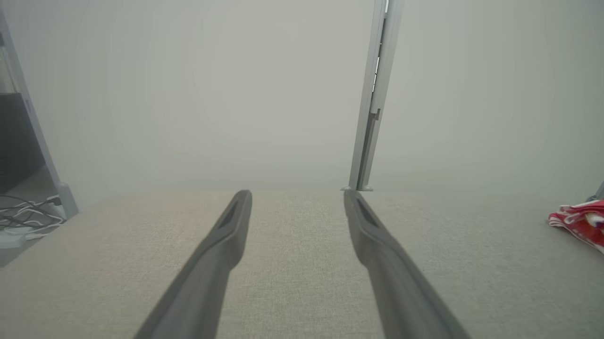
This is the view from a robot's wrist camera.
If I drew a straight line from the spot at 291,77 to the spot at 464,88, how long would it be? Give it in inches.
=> 20.4
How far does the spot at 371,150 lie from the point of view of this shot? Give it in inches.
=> 30.0
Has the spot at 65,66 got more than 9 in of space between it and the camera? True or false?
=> true
